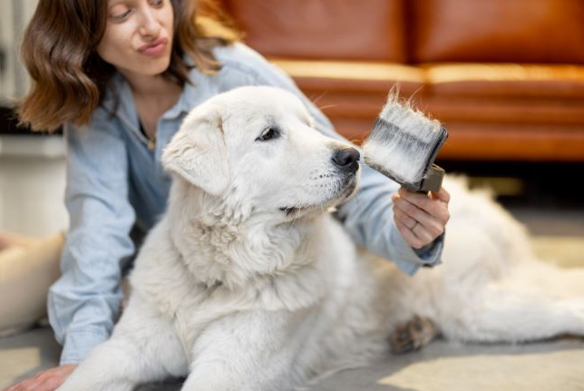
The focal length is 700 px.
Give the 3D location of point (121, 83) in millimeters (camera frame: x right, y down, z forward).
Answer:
(-633, -419, 2600)

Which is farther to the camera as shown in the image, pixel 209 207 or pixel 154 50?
pixel 154 50

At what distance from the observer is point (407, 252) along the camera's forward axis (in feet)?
7.21

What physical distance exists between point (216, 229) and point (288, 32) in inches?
131

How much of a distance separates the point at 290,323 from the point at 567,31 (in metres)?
3.90

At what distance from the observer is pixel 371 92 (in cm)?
423

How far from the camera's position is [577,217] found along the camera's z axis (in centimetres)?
448

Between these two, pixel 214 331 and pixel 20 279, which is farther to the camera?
pixel 20 279

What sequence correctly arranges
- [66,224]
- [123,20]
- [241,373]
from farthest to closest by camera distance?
[66,224], [123,20], [241,373]

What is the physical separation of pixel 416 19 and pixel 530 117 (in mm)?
1436

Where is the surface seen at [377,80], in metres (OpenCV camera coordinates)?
(0.52, -0.69, 4.23)

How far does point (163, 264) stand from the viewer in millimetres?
2117

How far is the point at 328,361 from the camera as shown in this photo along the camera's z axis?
2.32 metres

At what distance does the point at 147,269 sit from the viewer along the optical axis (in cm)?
214

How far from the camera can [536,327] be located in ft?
8.27

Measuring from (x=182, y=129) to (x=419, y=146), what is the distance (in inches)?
26.2

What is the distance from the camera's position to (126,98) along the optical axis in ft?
8.44

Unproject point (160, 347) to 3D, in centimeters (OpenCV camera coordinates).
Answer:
(-38, 44, 205)

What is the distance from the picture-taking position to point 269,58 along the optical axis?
486 cm

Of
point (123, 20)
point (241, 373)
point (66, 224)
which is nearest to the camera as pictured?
point (241, 373)

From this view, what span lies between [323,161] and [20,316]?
145cm

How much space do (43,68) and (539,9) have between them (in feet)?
12.5

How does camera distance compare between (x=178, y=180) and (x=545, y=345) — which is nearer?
(x=178, y=180)
